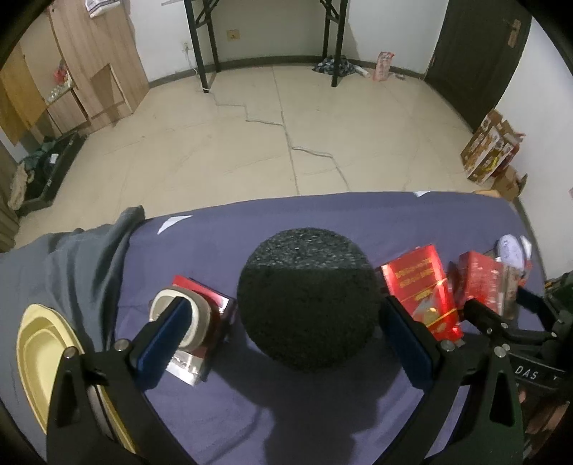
- depth at the purple cloth at 322,215: 214 millimeters
- measured depth of the tape roll at 203,316: 139 millimeters
- viewer distance to the black foam ball at 308,300: 96 millimeters
- camera range to the flat red box at 216,298: 170 millimeters
- 3D dist the flat red box at 216,298 to the black foam ball at 308,300: 101 millimeters
- farther target (the surface at 255,349, the surface at 297,77): the surface at 297,77
